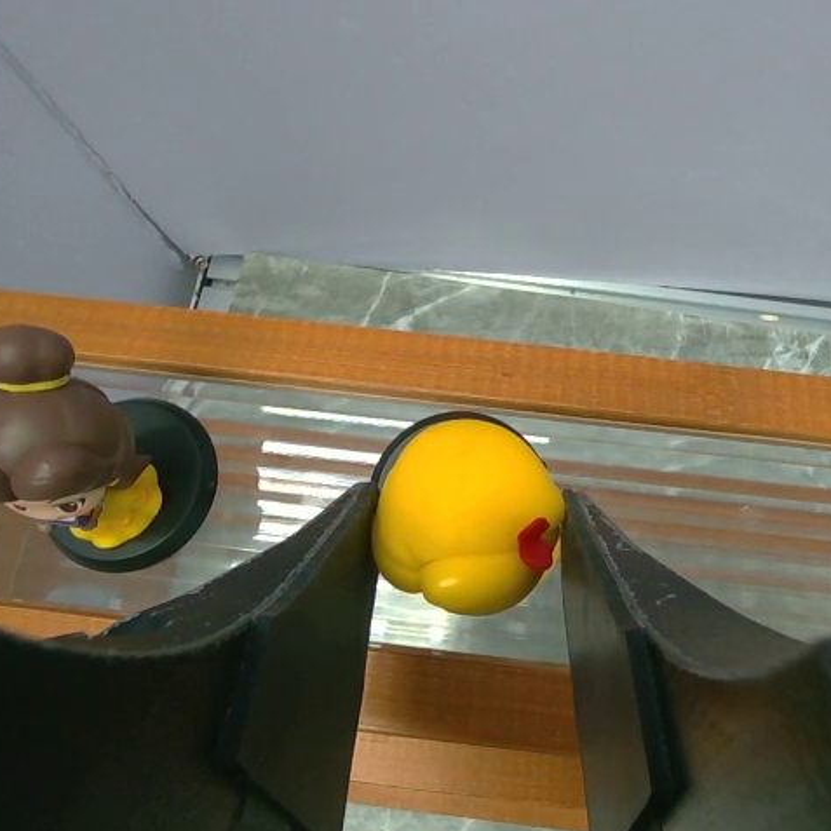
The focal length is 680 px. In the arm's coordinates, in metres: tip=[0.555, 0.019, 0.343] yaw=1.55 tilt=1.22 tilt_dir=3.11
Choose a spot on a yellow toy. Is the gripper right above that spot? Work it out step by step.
Yellow toy: pixel (460, 532)
Spot straight below the gripper: (474, 503)
Offset right in the picture: about -0.002 m
Offset up in the picture: about -0.011 m
Picture right, in the arm's axes = (cos(yaw), sin(yaw)) = (cos(1.55), sin(1.55)) = (0.021, 1.000)
Picture up, in the arm's axes = (-sin(yaw), cos(yaw)) = (-1.000, 0.021)
Move = offset right * picture right + offset up * picture up = -0.002 * (0.021, 1.000) + (-0.011) * (-1.000, 0.021) = (0.011, -0.002) m
Target = tip + move = (0.555, 0.019) + (0.011, -0.002) = (0.566, 0.017) m
Distance to move = sqrt(0.011^2 + (-0.002)^2) = 0.011 m
Lined up (within 0.02 m)? 0.011 < 0.02, so yes
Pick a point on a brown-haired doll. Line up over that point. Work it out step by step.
Brown-haired doll: pixel (42, 453)
Spot straight below the gripper: (474, 503)
Offset right in the picture: about -0.083 m
Offset up in the picture: about 0.003 m
Picture right, in the arm's axes = (cos(yaw), sin(yaw)) = (cos(1.55), sin(1.55)) = (0.021, 1.000)
Picture up, in the arm's axes = (-sin(yaw), cos(yaw)) = (-1.000, 0.021)
Move = offset right * picture right + offset up * picture up = -0.083 * (0.021, 1.000) + 0.003 * (-1.000, 0.021) = (-0.005, -0.083) m
Target = tip + move = (0.555, 0.019) + (-0.005, -0.083) = (0.550, -0.064) m
Distance to move = sqrt((-0.005)^2 + (-0.083)^2) = 0.083 m
Lined up before the move (within 0.02 m)? 0.083 >= 0.02, so no
